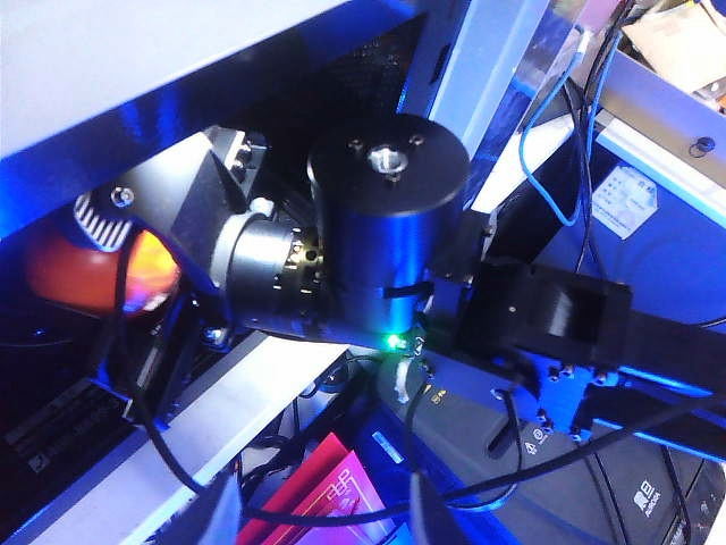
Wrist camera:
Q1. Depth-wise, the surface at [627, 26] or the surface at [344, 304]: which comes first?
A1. Of the two, the surface at [627, 26] and the surface at [344, 304], the one nearest the camera is the surface at [344, 304].

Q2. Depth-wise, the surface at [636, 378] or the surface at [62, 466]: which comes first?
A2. Of the two, the surface at [636, 378] and the surface at [62, 466], the one nearest the camera is the surface at [636, 378].

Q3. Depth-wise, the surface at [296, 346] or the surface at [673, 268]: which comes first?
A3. Of the two, the surface at [296, 346] and the surface at [673, 268], the one nearest the camera is the surface at [296, 346].

